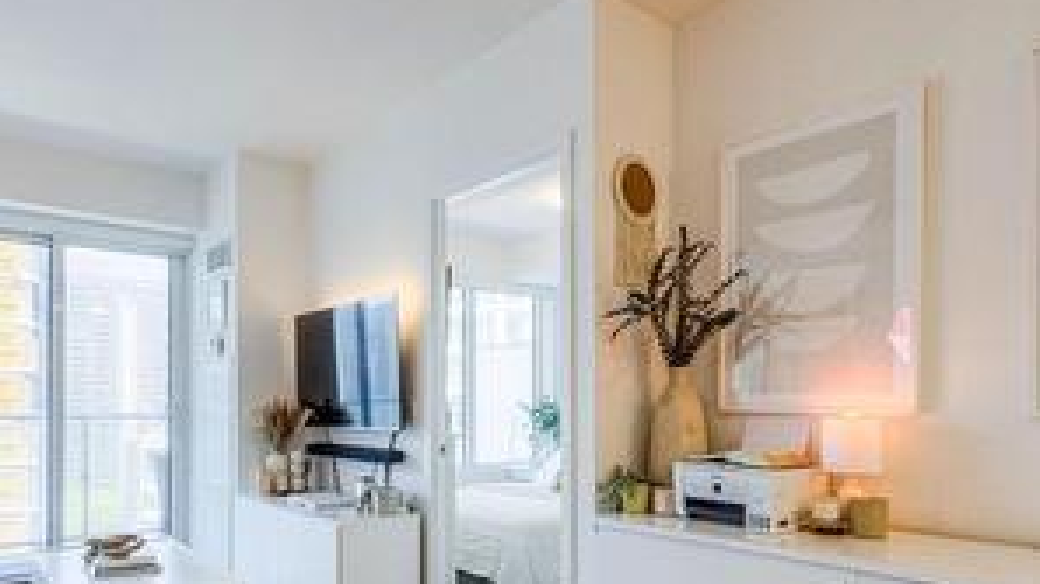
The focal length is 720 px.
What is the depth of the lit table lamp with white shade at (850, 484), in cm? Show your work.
Edge pixels: (850, 414), (850, 536)
Real size: about 36.6 cm
Size in pixels = 536 - 414 = 122 px
Depth = focal length * real size / size in pixels = 720 * 36.6 / 122 = 216.0 cm
